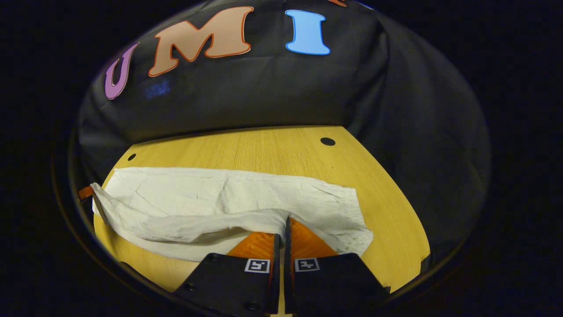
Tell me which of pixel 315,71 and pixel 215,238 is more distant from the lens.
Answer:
pixel 315,71
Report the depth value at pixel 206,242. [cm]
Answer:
13.6 centimetres
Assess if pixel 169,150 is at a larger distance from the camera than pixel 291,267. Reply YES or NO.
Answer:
YES
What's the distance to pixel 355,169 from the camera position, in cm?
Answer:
37.3 centimetres
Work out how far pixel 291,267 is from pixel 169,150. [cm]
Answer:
57.1 centimetres
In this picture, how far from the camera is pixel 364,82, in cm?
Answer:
46.3 centimetres
